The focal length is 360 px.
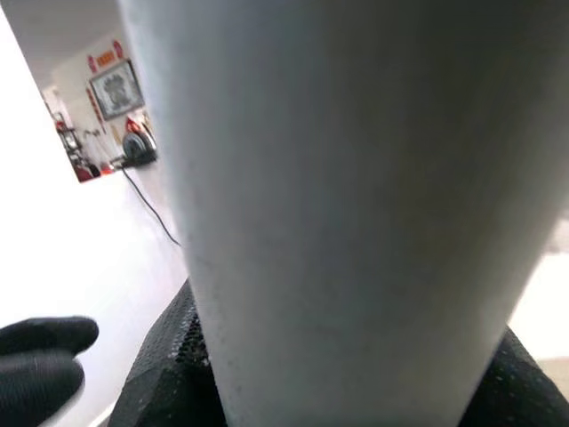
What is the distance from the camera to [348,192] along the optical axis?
0.04 meters

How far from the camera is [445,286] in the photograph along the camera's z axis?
51mm

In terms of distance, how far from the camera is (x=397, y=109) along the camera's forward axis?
40 mm

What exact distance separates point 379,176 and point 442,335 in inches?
1.18

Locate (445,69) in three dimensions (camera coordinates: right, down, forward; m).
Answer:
(0.017, -0.015, 0.038)

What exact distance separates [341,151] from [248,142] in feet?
0.04

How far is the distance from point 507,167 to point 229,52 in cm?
3.6

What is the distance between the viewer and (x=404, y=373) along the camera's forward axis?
0.06 meters

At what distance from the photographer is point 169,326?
6.8 cm

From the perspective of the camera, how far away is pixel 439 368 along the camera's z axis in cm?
6.0

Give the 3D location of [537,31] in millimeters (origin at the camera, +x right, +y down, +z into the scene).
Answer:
(26, -19, 37)

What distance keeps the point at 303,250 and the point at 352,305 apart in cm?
1.1

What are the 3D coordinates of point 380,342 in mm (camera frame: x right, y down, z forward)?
(15, 20, 56)

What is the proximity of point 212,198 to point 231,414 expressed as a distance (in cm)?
4.0

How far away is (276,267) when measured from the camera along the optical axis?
0.05 metres

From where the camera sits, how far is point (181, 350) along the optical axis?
63 millimetres

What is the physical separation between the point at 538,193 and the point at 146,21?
2.14 inches

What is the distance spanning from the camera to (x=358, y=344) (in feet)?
0.18
